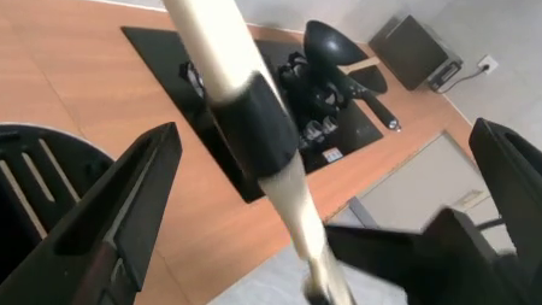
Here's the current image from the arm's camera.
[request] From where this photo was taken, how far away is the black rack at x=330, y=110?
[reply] The camera is separated from the black rack at x=330, y=110 by 91.5 cm.
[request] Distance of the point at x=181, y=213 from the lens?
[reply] In camera coordinates, the point at x=181, y=213 has a depth of 51.0 cm.
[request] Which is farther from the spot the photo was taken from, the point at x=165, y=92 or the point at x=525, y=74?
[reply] Checking the point at x=165, y=92 against the point at x=525, y=74, the farther from the camera turns out to be the point at x=525, y=74.
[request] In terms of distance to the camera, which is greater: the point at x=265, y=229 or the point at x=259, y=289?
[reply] Measured from the camera, the farther of the point at x=265, y=229 and the point at x=259, y=289 is the point at x=259, y=289.
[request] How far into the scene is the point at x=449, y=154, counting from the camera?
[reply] The range from the camera to the point at x=449, y=154 is 148.5 cm.
